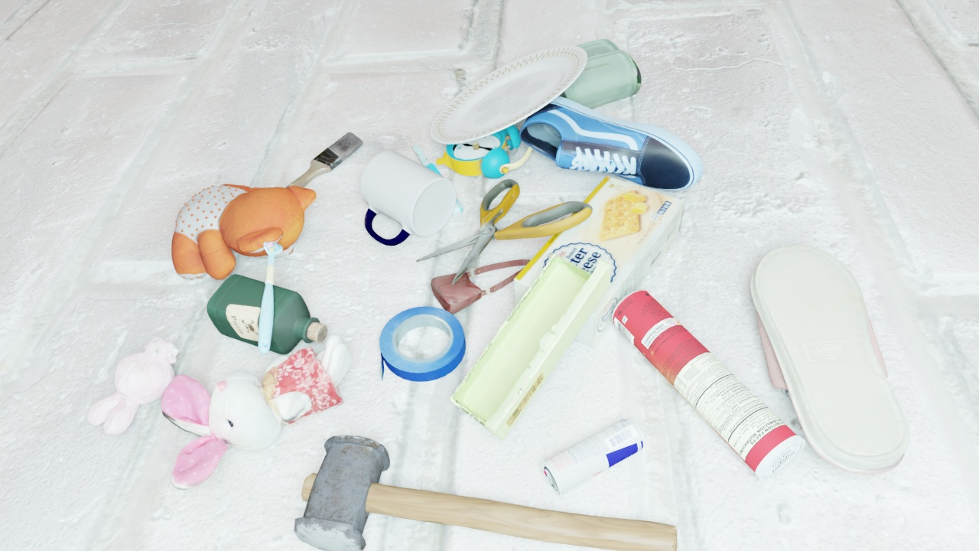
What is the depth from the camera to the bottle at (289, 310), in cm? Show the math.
Opposite edges: (210, 296), (326, 336)
True size parallel to the image plane ≈ 13.5 cm
Size in pixels = √((326 − 210)² + (336 − 296)²) = 123 px
Focal length ≈ 700 px
Distance from the camera = focal length × true size / size in pixels = 700 × 13.5 / 123 = 76.8 cm
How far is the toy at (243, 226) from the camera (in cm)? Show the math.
Opposite edges: (174, 230), (301, 233)
True size parallel to the image plane ≈ 15.9 cm
Size in pixels = √((301 − 174)² + (233 − 230)²) = 127 px
Distance from the camera = focal length × true size / size in pixels = 700 × 15.9 / 127 = 87.6 cm
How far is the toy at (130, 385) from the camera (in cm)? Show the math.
Opposite edges: (166, 340), (106, 433)
True size parallel to the image plane ≈ 11.7 cm
Size in pixels = √((166 − 106)² + (433 − 340)²) = 111 px
Distance from the camera = focal length × true size / size in pixels = 700 × 11.7 / 111 = 73.8 cm
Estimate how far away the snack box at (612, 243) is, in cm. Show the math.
Opposite edges: (683, 208), (577, 338)
True size parallel to the image plane ≈ 19.1 cm
Size in pixels = √((683 − 577)² + (338 − 208)²) = 168 px
Distance from the camera = focal length × true size / size in pixels = 700 × 19.1 / 168 = 79.6 cm
